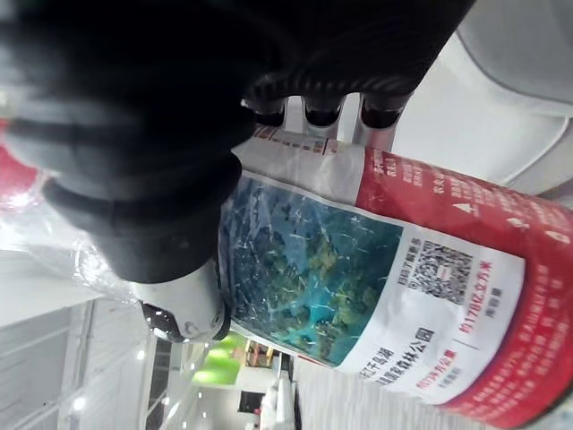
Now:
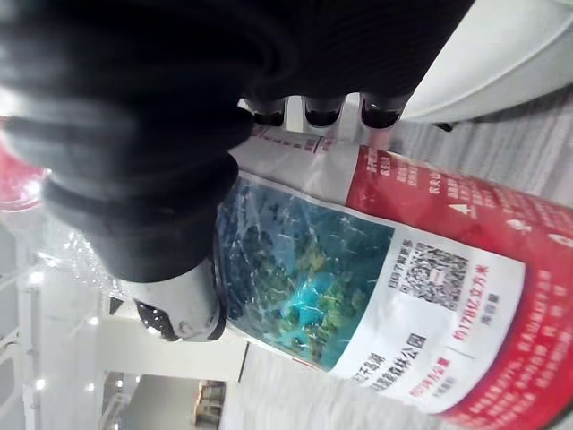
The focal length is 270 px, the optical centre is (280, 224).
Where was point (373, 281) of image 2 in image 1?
moved
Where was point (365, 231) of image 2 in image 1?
moved
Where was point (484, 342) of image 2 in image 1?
moved
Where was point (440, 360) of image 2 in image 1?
moved
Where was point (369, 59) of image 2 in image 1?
on the gripper
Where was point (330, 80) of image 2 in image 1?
on the gripper
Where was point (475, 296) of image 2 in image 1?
moved
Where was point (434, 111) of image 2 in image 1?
hidden
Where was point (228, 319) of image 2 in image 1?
on the gripper
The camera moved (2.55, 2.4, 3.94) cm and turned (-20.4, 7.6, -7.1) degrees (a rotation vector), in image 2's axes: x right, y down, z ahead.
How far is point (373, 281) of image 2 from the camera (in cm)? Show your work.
Match in image 1: it moved, so can't triangulate
Depth by eye: about 6.6 cm
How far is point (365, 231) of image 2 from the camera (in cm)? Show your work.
Match in image 1: it moved, so can't triangulate
Depth by eye: about 6.7 cm
